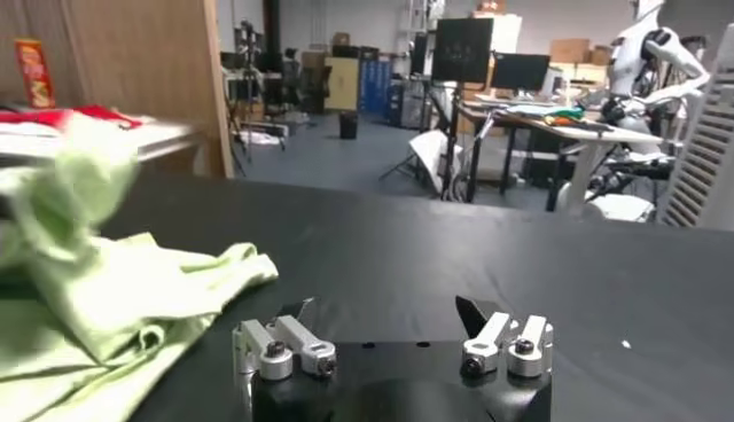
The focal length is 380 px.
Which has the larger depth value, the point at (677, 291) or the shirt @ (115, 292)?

point at (677, 291)

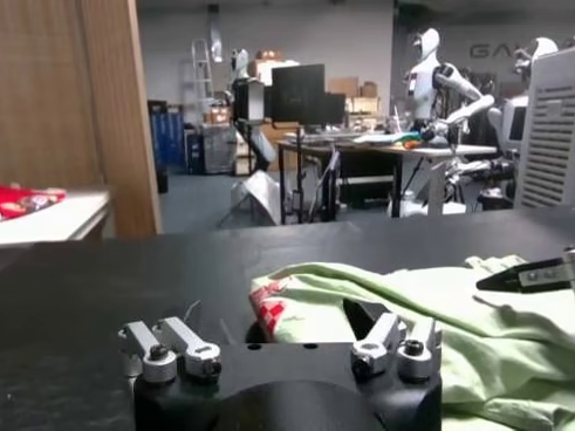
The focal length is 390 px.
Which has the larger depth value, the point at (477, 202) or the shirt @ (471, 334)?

point at (477, 202)

